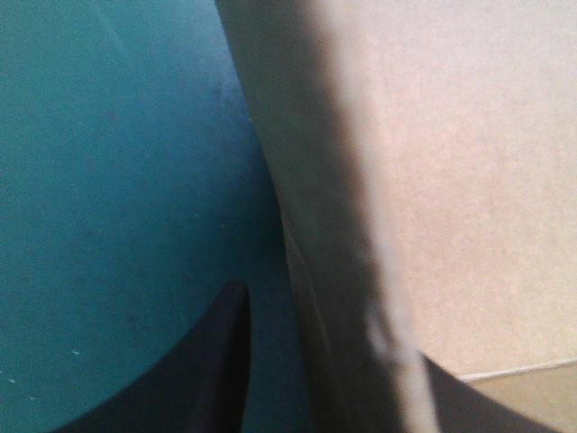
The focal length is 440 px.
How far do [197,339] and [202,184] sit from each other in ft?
0.279

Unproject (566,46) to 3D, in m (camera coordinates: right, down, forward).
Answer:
(0.093, -0.049, 0.149)

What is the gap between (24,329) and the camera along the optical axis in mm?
178

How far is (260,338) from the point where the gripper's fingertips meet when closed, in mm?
62

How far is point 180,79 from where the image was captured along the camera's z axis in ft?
0.515

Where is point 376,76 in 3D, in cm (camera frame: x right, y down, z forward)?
(3.1, -4.0, 15.2)

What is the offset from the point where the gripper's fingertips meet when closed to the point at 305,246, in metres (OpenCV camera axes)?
(0.006, -0.012, 0.045)

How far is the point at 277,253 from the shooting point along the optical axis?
16.9 centimetres

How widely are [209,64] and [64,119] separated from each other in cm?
5.6

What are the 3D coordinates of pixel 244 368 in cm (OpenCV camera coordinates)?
(-1.0, 4.1, 10.6)

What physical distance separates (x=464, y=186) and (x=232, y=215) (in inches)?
3.34

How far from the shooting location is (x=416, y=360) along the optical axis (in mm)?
78

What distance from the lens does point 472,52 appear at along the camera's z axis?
15.1 centimetres

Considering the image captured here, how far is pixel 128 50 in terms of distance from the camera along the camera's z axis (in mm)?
156

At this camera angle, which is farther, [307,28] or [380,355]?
[307,28]

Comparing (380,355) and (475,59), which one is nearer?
(380,355)

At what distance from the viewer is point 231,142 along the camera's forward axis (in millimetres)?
161

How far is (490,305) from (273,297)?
0.268 ft

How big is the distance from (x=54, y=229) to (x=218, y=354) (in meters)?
0.117

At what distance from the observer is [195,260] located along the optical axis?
17.0 centimetres

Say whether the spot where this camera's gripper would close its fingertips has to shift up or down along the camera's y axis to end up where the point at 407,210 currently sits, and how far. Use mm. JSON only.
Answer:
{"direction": "up", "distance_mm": 26}

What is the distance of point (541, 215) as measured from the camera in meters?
0.161

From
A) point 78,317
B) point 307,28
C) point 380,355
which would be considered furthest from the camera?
point 78,317

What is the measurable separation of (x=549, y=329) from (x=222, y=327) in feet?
0.456

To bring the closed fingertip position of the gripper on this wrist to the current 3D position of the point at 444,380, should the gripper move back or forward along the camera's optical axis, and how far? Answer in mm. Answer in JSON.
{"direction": "back", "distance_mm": 49}

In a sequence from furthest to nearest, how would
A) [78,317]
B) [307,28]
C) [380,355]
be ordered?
[78,317] → [307,28] → [380,355]
